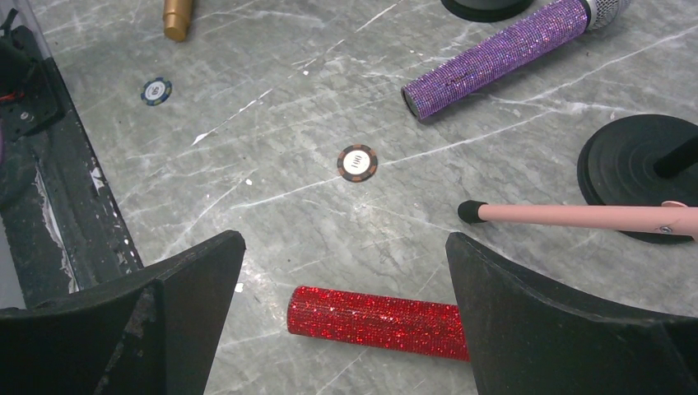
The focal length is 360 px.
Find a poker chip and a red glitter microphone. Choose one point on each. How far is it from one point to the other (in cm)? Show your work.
Poker chip: pixel (357, 160), depth ≈ 35.5 cm
Red glitter microphone: pixel (406, 325), depth ≈ 26.2 cm
Offset across the image ≈ 13.4 cm
Depth offset = 35.5 - 26.2 = 9.3 cm
Straight-line distance = √(offset across the image² + depth offset²) = √(13.4² + 9.3²) = 16.3 cm
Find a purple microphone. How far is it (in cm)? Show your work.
Location: (447, 90)
Edge pixels: (506, 28), (524, 64)
Apparent size = √((524 - 506)² + (64 - 28)²) = 40 px
Actual size ≈ 3.8 cm
Distance = focal length · actual size / apparent size = 360 · 3.8 / 40 = 34.2 cm
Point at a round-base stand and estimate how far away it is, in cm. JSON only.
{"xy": [638, 156], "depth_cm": 29.8}
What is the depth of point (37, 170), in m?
0.418
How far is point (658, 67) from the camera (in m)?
0.340
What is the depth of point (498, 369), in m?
0.097
